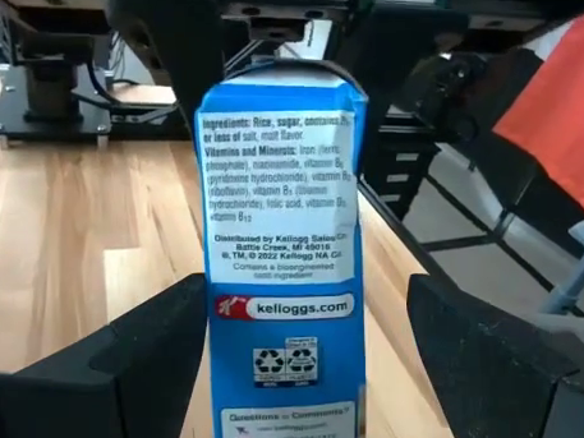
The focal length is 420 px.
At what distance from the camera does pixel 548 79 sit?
2.030 meters

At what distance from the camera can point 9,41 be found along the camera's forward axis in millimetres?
419

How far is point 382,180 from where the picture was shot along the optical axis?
2.369ft

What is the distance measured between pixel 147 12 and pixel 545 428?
0.123 metres

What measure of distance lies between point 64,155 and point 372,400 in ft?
1.380

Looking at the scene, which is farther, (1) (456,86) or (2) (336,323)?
(1) (456,86)

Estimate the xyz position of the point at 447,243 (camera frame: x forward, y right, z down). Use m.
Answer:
(2.104, 0.781, 0.123)

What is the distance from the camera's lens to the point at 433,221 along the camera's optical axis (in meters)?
2.238

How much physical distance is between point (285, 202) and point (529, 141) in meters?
2.423

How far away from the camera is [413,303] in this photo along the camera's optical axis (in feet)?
0.345

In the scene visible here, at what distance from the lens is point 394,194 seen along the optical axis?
75.6 centimetres

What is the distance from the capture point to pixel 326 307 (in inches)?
4.03

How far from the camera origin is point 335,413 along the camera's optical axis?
105 mm

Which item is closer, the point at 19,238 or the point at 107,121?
the point at 19,238

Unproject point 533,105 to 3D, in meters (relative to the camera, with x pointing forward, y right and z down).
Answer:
(2.113, 1.213, -0.571)

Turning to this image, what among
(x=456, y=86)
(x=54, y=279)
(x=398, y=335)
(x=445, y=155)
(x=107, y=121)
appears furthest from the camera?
(x=445, y=155)

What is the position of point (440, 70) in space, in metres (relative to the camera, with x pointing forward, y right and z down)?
(0.697, 0.246, -0.247)

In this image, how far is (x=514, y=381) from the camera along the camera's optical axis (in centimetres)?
6.8

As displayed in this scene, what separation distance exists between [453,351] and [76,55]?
0.494 m

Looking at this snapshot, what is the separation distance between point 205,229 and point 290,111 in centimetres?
3.5

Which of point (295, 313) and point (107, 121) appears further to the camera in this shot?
point (107, 121)

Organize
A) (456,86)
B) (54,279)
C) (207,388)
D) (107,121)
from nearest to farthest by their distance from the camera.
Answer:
1. (207,388)
2. (54,279)
3. (107,121)
4. (456,86)

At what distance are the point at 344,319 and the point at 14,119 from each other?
1.668ft
